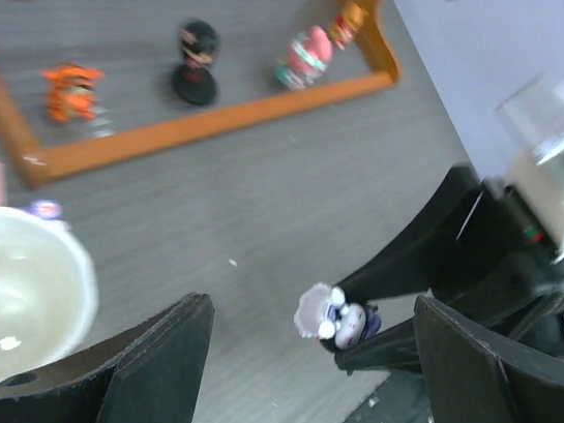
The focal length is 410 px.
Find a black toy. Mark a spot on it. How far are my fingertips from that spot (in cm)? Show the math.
Where the fingertips would meet: at (311, 300), depth: about 14.9 cm
Black toy: at (194, 83), depth: about 37.3 cm
Forward = object depth - fingertip depth = 37.3 - 14.9 = 22.4 cm
Right of the fingertips: about -11.4 cm
Down from the fingertips: about -17.3 cm
Total distance = sqrt(forward^2 + right^2 + down^2) = sqrt(22.4^2 + (-11.4)^2 + (-17.3)^2) = 30.5 cm
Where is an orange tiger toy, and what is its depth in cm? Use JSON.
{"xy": [69, 98], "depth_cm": 27.2}
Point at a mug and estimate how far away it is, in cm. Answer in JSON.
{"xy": [42, 279], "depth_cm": 24.4}
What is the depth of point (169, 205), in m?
0.355
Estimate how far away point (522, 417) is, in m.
0.070
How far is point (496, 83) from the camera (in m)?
0.674
